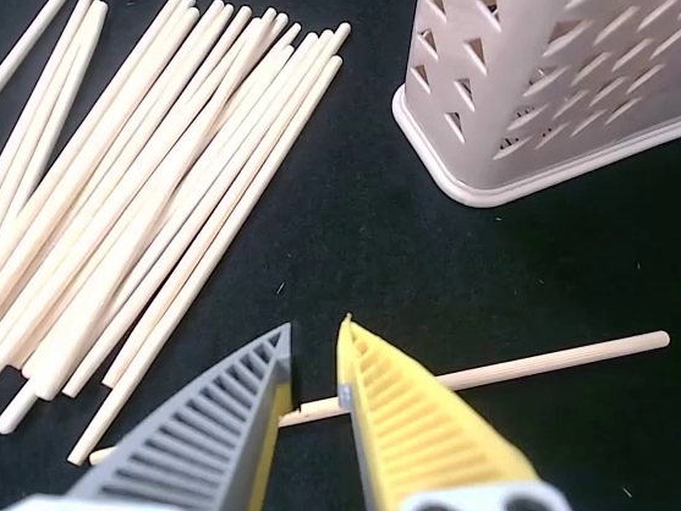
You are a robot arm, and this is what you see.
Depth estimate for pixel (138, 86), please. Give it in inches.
approximately 9.5in
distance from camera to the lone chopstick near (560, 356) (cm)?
approximately 19.0cm
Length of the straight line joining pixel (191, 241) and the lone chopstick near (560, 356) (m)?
approximately 0.136m
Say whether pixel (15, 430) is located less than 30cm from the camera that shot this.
yes
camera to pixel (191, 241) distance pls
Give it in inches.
approximately 8.1in
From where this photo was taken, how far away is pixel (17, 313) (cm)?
approximately 18.8cm
